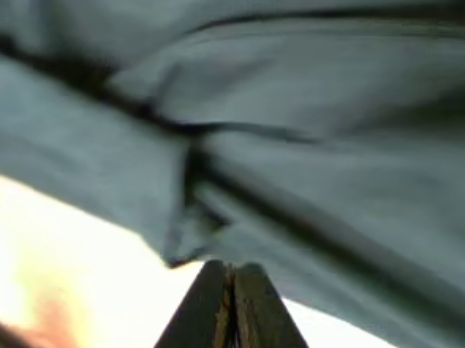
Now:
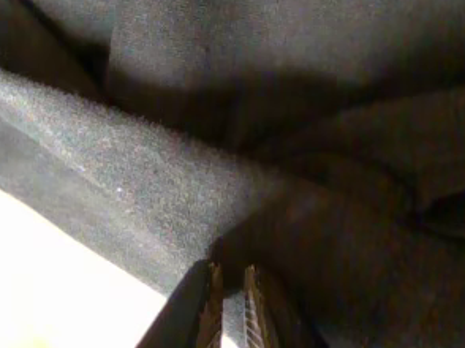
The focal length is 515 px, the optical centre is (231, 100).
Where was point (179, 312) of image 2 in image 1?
on the gripper
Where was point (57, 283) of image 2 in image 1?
[42, 247]
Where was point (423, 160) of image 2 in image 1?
[134, 101]
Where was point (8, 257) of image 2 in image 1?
[12, 239]
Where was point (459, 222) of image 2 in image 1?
[152, 125]
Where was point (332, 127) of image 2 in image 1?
[106, 96]
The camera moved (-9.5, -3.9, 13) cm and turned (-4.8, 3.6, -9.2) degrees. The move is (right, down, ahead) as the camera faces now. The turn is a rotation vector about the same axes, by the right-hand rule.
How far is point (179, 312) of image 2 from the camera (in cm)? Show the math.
In image 1: it moves with the camera, so can't triangulate
Estimated depth: about 7.1 cm
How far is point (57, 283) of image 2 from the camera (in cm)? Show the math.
In image 1: (42, 247)
Lens distortion: small
Without the rotation = (42, 247) rotated by (4.8, -3.6, 9.2) degrees = (-10, 170)
Shift in y = 170 - 283 = -113 px
Pixels from centre = 170 - 100 = 70 px
Depth = (focal length * move down - pixels from centre * move ahead) / shift = (515 * (-3.9) - 70 * 13) / (-113) = (-2008.5 - 910) / (-113) = -2918.5 / (-113) = 25.8 cm
